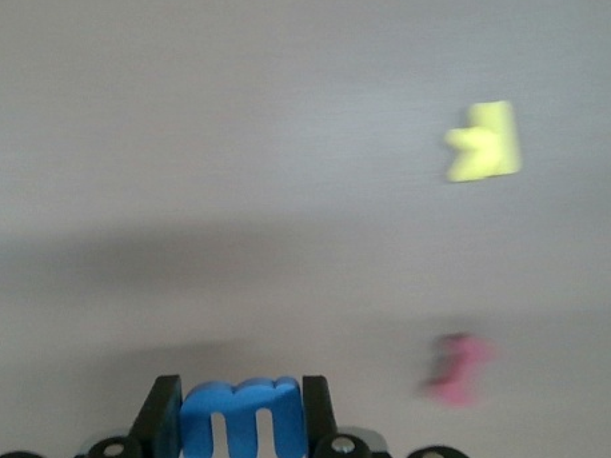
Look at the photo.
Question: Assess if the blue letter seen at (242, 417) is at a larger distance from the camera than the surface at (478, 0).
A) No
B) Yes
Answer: A) No

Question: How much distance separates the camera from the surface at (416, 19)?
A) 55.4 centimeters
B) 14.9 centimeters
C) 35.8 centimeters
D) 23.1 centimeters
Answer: D) 23.1 centimeters

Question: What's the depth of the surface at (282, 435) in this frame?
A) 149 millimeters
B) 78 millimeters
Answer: A) 149 millimeters

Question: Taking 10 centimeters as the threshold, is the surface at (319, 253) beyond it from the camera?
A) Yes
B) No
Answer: A) Yes

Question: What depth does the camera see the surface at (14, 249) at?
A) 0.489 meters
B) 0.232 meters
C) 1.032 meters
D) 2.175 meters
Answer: B) 0.232 meters

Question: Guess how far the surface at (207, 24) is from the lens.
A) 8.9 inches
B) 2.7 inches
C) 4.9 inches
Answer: A) 8.9 inches

